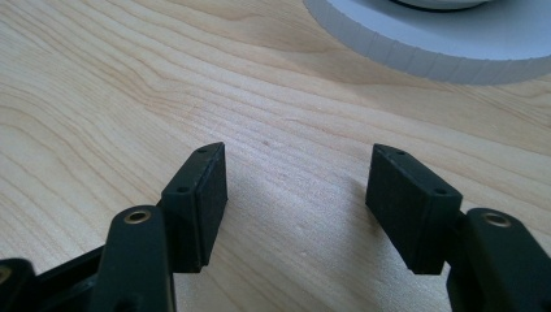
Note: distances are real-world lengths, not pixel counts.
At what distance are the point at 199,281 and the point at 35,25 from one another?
17.0cm

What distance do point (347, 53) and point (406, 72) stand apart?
0.100 feet

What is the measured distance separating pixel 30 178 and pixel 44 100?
41mm

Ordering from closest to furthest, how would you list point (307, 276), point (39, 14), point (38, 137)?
point (307, 276) < point (38, 137) < point (39, 14)

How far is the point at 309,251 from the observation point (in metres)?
0.10

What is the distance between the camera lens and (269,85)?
0.14 metres

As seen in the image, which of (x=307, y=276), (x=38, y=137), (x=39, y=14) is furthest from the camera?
(x=39, y=14)

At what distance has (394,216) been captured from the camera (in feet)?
0.26

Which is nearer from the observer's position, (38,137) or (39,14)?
(38,137)

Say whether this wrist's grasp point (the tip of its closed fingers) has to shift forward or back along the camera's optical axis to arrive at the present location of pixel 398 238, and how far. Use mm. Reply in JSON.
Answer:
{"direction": "back", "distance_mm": 36}

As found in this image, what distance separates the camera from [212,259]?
0.320 ft

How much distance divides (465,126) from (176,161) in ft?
0.41

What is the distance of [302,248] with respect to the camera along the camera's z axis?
0.10 meters

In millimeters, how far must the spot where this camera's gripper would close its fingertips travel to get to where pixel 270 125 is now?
25

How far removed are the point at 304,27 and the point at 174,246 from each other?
0.440 feet

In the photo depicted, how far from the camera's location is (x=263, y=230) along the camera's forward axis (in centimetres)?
10.2

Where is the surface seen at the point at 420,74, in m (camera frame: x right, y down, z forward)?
(0.071, -0.040, 0.137)

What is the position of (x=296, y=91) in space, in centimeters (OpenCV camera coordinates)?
(1.0, -3.0, 13.4)

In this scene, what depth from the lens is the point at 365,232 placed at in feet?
0.33

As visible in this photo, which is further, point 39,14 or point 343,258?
point 39,14

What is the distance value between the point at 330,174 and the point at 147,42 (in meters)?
0.12

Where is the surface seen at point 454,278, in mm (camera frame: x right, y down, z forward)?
(41, 28, 65)

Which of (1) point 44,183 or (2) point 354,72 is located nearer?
(1) point 44,183

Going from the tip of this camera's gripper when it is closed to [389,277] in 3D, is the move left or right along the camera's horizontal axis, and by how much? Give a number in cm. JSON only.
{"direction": "right", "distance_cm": 2.9}

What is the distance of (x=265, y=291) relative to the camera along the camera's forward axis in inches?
3.62

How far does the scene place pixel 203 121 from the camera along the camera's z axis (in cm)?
12.5

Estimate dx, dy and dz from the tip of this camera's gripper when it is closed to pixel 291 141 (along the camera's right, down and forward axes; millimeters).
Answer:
(-2, -13, 8)
